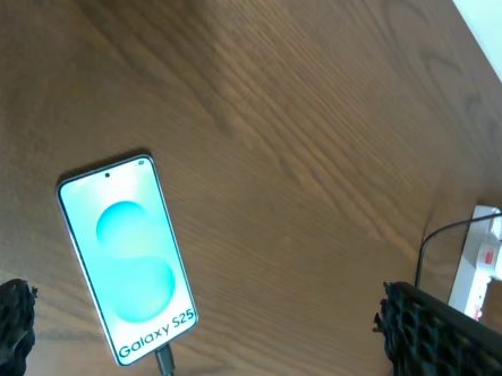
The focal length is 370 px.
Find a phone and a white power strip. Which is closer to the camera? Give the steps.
Phone: at (110, 196), depth ~ 25.4 cm
White power strip: at (488, 257), depth ~ 52.0 cm
Compare the depths: 25.4 < 52.0
Closer: phone
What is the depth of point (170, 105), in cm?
28.4
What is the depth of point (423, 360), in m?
0.082
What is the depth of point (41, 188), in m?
0.238
